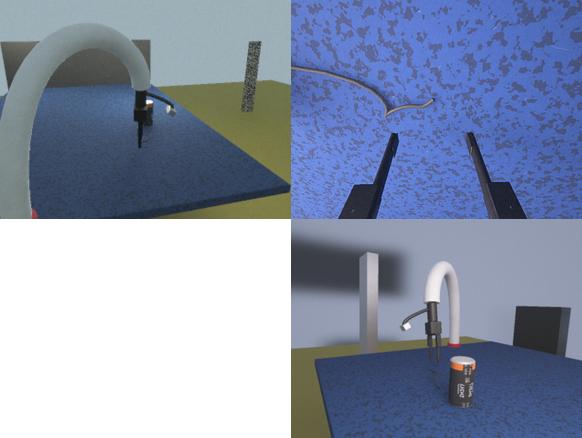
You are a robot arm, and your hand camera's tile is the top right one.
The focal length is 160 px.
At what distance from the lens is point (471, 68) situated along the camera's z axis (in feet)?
0.521

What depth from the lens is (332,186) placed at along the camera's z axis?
1.059 ft

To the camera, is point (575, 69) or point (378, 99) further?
point (378, 99)

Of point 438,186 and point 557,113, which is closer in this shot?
point 557,113

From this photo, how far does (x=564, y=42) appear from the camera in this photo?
136 mm

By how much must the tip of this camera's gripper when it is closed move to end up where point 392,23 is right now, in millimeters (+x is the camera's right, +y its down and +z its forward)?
(-37, -111, -23)

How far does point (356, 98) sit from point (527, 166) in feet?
0.802

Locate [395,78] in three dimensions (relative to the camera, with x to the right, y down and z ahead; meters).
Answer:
(-0.046, -0.035, 0.177)

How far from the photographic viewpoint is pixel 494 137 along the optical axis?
0.198m

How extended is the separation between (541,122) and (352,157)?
28.0 cm

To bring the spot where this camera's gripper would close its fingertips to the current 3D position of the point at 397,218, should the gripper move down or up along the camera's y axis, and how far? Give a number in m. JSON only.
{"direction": "down", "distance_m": 0.213}

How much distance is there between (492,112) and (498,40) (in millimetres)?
76

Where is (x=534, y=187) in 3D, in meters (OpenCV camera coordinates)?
(0.145, 0.116, 0.234)

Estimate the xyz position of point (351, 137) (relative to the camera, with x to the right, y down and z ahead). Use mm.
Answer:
(-128, 42, 238)

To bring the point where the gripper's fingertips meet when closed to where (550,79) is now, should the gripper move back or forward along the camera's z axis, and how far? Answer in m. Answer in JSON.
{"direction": "back", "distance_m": 0.019}

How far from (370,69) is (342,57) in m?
0.032

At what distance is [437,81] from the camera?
0.563ft

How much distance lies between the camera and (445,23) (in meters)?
0.142

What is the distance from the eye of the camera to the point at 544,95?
0.530 feet

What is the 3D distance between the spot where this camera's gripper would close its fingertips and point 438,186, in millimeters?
138

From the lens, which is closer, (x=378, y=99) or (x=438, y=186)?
(x=378, y=99)

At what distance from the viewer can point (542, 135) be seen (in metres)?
0.186

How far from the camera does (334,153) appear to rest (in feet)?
0.867

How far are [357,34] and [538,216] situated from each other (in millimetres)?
376

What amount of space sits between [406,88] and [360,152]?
0.145 meters

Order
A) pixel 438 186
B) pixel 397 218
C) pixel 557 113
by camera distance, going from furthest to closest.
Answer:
1. pixel 397 218
2. pixel 438 186
3. pixel 557 113

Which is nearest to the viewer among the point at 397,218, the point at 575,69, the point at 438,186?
the point at 575,69
